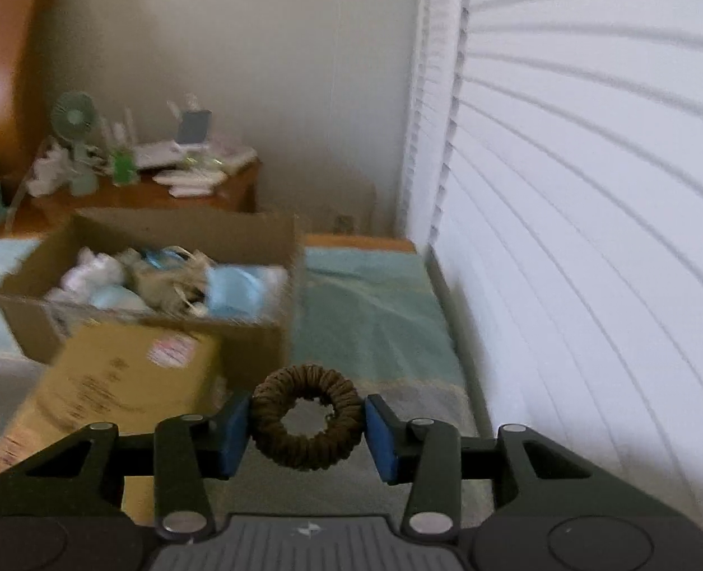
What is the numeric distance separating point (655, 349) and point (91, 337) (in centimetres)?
27.5

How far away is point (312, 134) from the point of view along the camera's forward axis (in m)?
0.895

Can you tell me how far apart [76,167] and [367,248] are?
24.95 inches

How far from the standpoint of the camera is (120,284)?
28.6 centimetres

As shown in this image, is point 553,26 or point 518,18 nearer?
point 553,26

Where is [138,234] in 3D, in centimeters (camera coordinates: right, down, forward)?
(-18.9, -4.7, 33.8)

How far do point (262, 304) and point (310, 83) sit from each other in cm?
73.1

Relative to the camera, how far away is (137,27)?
2.376 ft

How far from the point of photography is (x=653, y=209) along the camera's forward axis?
0.125 meters

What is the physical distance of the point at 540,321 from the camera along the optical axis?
21.7cm

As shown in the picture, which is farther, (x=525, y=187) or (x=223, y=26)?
(x=223, y=26)

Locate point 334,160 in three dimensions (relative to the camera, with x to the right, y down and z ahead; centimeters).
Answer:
(-3.6, -28.6, 93.0)

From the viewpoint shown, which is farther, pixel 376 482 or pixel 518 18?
pixel 518 18

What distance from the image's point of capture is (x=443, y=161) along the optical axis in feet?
1.417

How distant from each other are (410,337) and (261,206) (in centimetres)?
75.3

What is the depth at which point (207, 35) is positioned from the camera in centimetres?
75.9

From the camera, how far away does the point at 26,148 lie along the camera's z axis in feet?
2.225
